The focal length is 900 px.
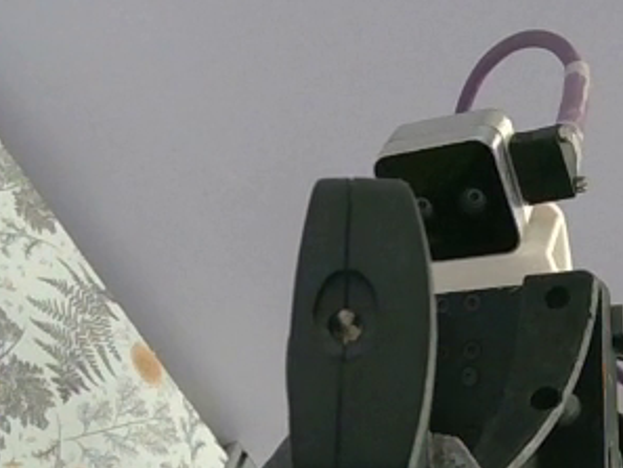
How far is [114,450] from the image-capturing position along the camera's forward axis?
0.70 metres

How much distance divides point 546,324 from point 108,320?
1.964 ft

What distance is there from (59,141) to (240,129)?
0.16 meters

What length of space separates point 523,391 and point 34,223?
2.004 ft

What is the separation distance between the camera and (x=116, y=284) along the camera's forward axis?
848mm

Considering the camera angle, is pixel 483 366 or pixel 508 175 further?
pixel 508 175

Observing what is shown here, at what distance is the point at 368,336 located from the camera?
3.37 inches

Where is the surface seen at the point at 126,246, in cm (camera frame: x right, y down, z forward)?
(-16.5, 1.3, 83.7)

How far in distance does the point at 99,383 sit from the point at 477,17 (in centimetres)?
42.1

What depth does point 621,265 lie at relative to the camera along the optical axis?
0.78 m

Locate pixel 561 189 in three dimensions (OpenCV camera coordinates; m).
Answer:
(0.081, -0.014, 0.289)

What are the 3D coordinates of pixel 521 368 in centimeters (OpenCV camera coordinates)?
(5.7, 3.6, 23.8)

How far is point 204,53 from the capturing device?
777 millimetres

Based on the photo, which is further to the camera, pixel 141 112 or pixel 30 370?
pixel 141 112

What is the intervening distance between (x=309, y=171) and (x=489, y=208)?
1.675ft

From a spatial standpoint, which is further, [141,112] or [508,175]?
[141,112]

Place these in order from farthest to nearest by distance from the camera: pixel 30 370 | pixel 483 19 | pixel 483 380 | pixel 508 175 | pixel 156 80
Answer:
1. pixel 156 80
2. pixel 483 19
3. pixel 30 370
4. pixel 508 175
5. pixel 483 380

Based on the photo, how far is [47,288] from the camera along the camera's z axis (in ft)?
2.42

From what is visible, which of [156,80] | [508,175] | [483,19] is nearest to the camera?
[508,175]

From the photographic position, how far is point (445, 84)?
0.75 metres

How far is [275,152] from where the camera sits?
79.3cm

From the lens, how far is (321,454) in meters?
0.08

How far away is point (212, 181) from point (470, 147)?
0.55 m
